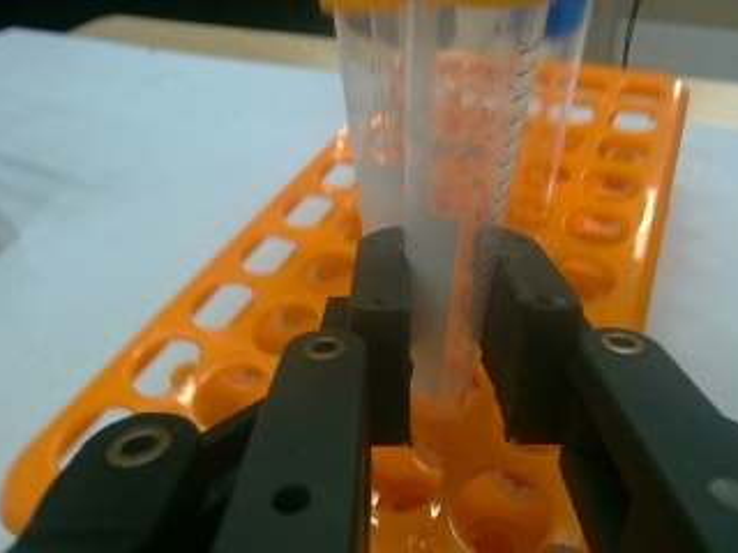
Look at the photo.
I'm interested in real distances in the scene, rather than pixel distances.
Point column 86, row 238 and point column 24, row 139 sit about 143 mm from each other.
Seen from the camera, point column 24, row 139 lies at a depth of 350 mm.
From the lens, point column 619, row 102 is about 197 mm away.
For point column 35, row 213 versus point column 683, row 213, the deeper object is point column 35, row 213.
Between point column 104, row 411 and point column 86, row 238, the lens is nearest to point column 104, row 411.
